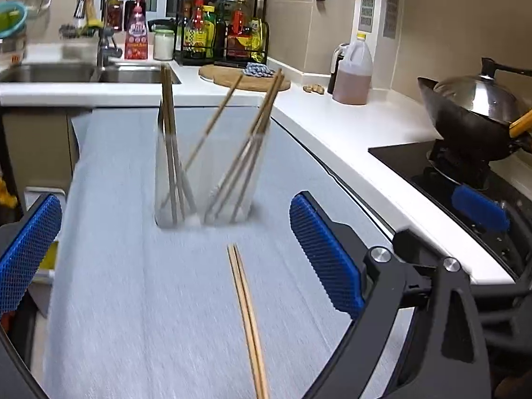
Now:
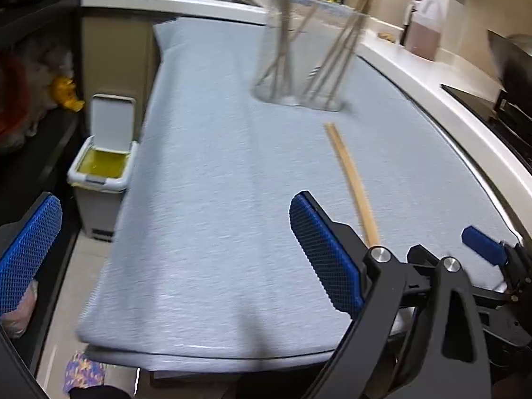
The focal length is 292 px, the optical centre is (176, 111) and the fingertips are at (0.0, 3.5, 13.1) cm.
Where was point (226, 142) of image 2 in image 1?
[124, 293]
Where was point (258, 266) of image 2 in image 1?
out of view
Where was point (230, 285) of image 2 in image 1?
out of view
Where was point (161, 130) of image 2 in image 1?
[66, 281]
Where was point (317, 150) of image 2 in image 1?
[215, 285]
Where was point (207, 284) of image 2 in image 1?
out of view
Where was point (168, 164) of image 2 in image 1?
[72, 320]
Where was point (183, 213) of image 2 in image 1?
[85, 368]
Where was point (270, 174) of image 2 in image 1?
[163, 324]
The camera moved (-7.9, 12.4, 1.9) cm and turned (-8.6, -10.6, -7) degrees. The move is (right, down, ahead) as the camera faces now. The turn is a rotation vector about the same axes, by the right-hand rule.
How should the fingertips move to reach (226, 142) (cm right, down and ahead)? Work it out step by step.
Same point in image 1: (124, 293)
Lens distortion: too large to triangulate
Depth ~ 29.9 cm
Right of the camera = (x - centre x) * depth / focal length = (226 - 176) * 29.9 / 292 = 5.1 cm
Down from the camera = (y - centre y) * depth / focal length = (142 - 111) * 29.9 / 292 = 3.2 cm
Offset = (right, down, depth) - fingertips = (5.1, 3.2, 29.9) - (0.0, 3.5, 13.1) = (5.1, -0.3, 16.8) cm
Would the fingertips close on that exact spot? no
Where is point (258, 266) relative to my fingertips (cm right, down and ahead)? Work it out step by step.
Same point in image 1: out of view, so can't triangulate
Depth ~ 17.2 cm
Right of the camera ~ 5.6 cm
Down from the camera ~ 10.5 cm
Offset = (right, down, depth) - fingertips = (5.6, 10.5, 17.2) - (0.0, 3.5, 13.1) = (5.6, 7.0, 4.1) cm
Would the fingertips close on that exact spot? no
